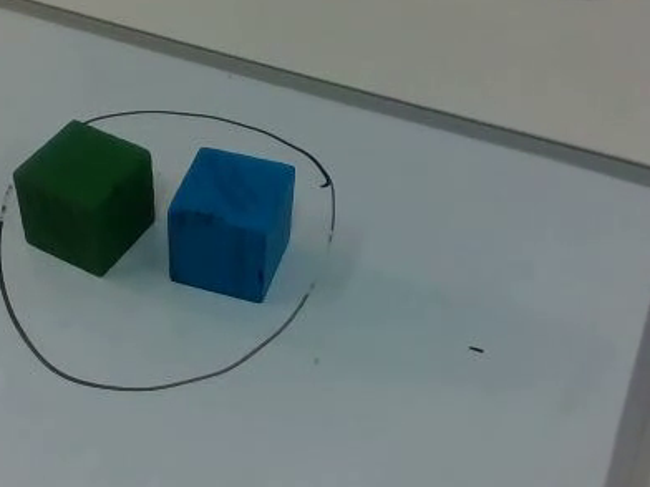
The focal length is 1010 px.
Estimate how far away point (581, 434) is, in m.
0.453
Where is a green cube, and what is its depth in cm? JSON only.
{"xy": [85, 197], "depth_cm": 48.1}
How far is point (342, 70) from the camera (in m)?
0.642
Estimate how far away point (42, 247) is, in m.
0.522
